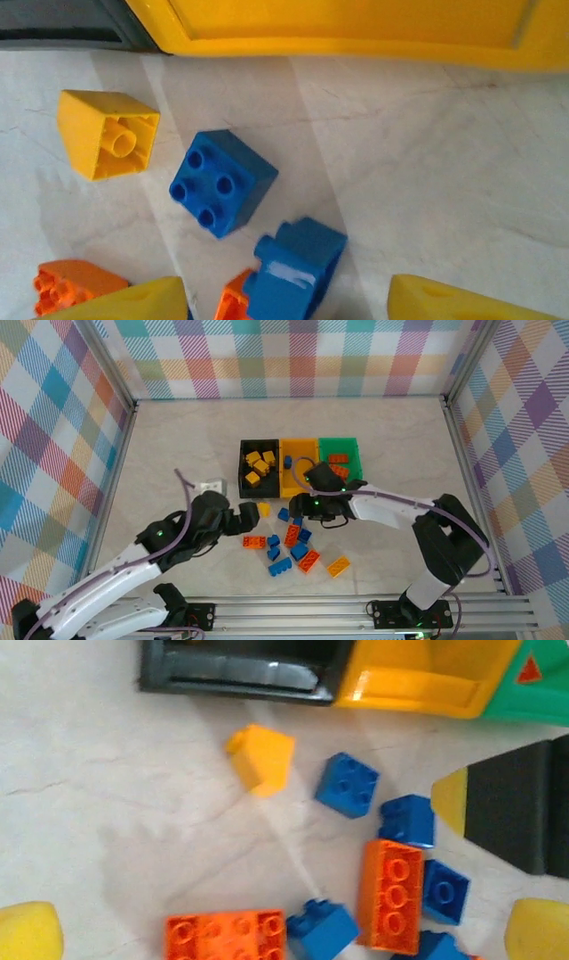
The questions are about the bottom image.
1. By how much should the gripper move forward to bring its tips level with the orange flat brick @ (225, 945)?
About 9.3 centimeters, forward only.
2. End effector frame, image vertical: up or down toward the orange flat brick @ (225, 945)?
Down from the camera's view.
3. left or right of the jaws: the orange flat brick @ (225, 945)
Looks like left.
